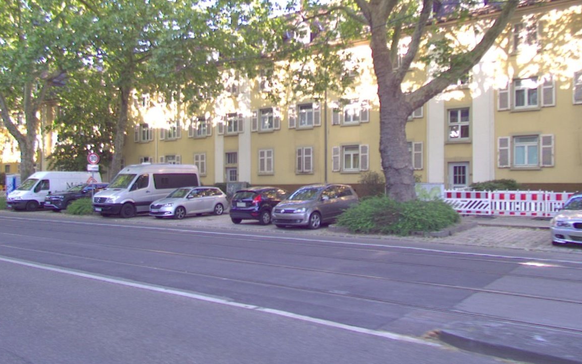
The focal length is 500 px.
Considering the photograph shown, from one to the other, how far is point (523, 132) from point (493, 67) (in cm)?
371

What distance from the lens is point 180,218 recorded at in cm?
2293

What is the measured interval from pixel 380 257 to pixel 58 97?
41998 millimetres

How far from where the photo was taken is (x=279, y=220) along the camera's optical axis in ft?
58.4

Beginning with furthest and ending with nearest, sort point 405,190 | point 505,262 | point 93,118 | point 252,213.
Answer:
point 93,118, point 252,213, point 405,190, point 505,262

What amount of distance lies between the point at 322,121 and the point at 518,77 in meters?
12.0

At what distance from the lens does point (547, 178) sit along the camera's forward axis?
25221mm

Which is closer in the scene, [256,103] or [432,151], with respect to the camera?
[432,151]

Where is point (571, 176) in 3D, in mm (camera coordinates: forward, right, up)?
(24617, 13551, 276)

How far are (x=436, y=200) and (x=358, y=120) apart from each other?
13.2m

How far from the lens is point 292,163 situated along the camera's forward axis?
34.4 meters

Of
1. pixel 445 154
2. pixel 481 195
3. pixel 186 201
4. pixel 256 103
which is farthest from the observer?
pixel 256 103

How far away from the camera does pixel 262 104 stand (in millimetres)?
35854

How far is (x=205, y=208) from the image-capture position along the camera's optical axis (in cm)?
2405

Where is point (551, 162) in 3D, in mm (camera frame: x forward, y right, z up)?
(25088, 12817, 959)

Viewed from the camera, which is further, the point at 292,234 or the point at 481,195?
the point at 481,195

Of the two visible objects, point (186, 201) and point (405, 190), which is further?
point (186, 201)

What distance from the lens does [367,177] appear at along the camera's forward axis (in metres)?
28.6

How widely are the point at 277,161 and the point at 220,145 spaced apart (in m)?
5.54

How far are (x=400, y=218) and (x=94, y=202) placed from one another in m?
15.1

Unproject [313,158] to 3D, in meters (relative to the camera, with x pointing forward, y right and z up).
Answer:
(33.31, 1.46, 1.54)

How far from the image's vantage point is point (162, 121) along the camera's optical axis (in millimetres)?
42174

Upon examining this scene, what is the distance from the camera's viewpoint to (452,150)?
91.4 ft
